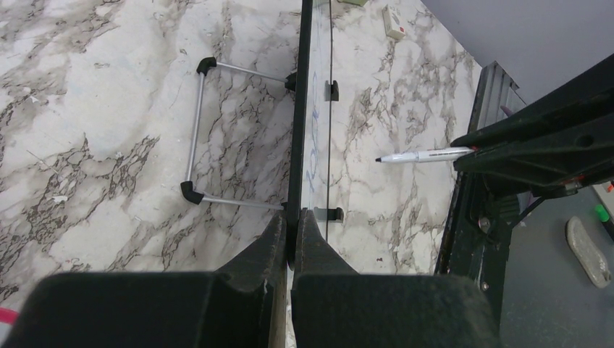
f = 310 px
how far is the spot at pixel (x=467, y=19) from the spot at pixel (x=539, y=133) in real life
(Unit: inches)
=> 20.8 inches
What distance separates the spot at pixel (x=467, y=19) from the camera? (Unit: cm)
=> 63.5 centimeters
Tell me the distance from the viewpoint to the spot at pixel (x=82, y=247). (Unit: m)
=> 0.244 meters
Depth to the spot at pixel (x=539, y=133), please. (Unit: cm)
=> 22.5 centimeters
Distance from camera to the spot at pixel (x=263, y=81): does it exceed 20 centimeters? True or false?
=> True
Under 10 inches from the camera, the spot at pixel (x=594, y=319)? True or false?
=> False
